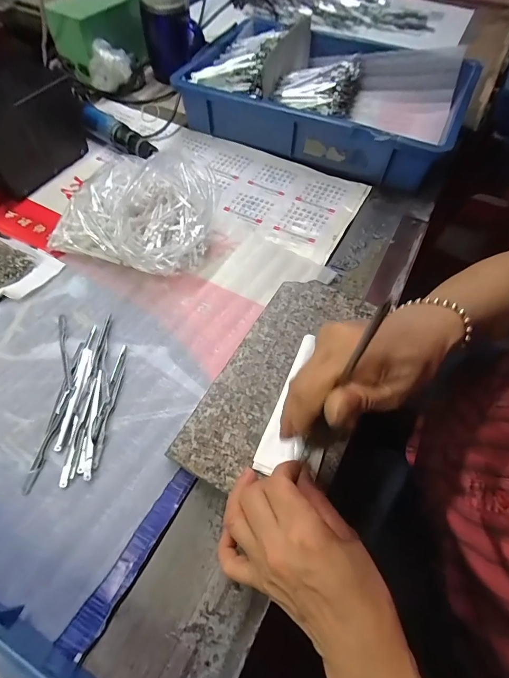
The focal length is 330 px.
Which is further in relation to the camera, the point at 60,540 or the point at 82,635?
the point at 60,540

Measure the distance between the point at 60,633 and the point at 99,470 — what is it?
0.387ft

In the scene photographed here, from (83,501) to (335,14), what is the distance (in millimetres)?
1241

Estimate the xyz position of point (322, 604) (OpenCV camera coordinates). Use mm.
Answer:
(39, 155, 186)

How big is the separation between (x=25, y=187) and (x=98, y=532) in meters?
0.50

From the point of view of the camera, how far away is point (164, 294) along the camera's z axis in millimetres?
408

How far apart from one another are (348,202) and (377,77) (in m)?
0.32

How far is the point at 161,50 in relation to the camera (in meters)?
0.65

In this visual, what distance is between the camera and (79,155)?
549 mm

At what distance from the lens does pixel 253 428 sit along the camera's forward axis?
0.29 m

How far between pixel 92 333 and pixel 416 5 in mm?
1191

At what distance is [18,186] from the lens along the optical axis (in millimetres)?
489

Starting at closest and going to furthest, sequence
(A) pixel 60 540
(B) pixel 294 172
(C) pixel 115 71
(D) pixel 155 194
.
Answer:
(A) pixel 60 540 → (D) pixel 155 194 → (B) pixel 294 172 → (C) pixel 115 71

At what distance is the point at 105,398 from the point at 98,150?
1.522 feet

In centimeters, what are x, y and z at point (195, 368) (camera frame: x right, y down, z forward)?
(-6.5, 3.3, 35.4)

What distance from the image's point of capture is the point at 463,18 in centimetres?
90.5

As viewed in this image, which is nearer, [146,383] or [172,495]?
[172,495]

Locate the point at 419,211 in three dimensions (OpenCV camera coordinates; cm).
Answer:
(23.9, -18.4, 50.2)

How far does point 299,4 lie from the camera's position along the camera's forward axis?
0.91m

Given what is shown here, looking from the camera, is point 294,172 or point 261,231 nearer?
point 261,231

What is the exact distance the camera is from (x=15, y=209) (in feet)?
1.61

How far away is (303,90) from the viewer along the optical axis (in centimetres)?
53.9

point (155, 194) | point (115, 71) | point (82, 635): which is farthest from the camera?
point (115, 71)
